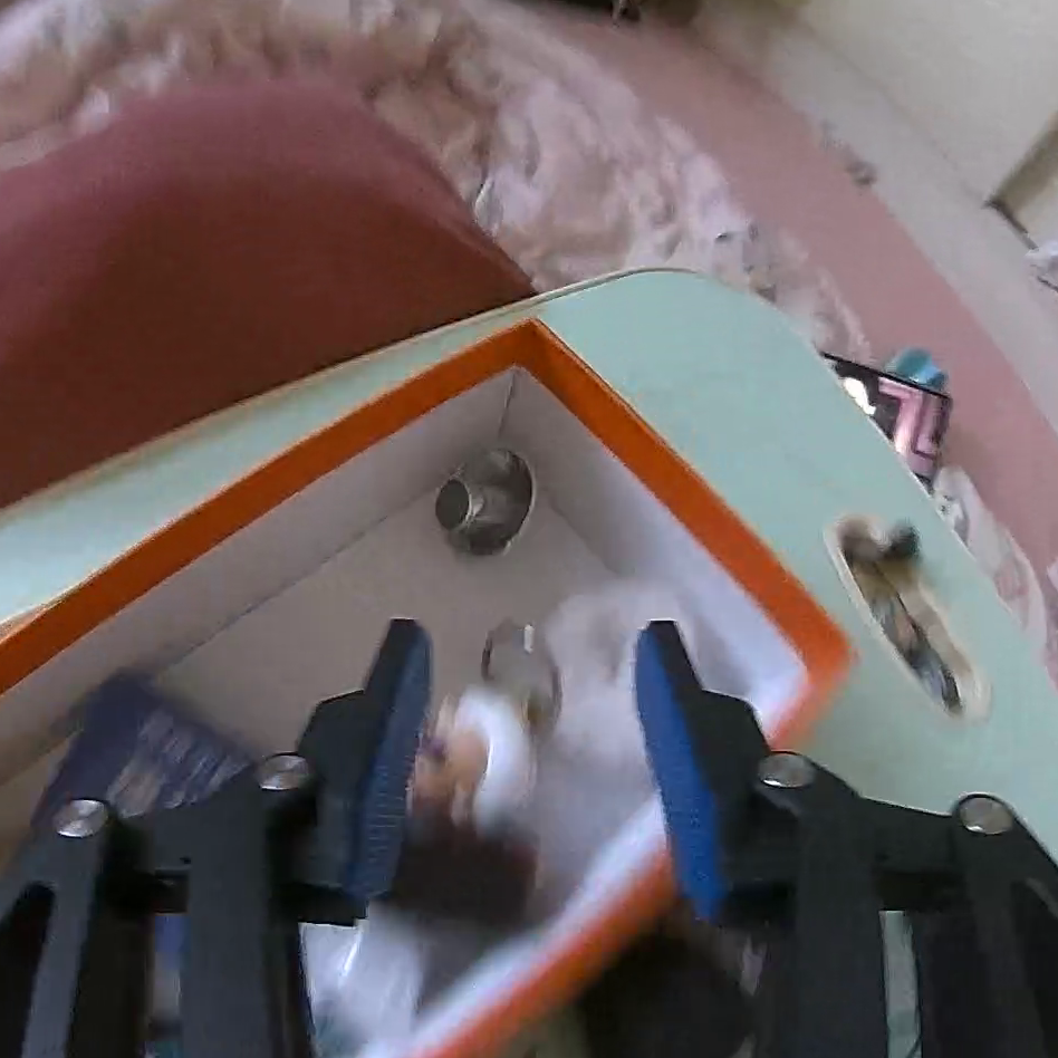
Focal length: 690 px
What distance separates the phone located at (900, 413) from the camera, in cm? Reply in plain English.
In camera coordinates, the phone located at (900, 413) has a depth of 47.7 cm.
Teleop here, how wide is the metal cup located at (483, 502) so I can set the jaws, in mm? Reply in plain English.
The real-world width of the metal cup located at (483, 502) is close to 35 mm.
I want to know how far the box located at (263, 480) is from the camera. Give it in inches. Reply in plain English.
Along the camera's viewing axis, the box located at (263, 480) is 6.0 in out.
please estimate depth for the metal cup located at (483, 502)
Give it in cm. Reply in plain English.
Seen from the camera, the metal cup located at (483, 502) lies at a depth of 22.0 cm.
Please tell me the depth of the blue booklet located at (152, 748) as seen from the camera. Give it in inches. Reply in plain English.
From the viewpoint of this photo, the blue booklet located at (152, 748) is 6.0 in away.
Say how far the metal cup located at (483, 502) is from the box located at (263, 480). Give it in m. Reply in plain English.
The segment joining the metal cup located at (483, 502) and the box located at (263, 480) has a length of 0.083 m.
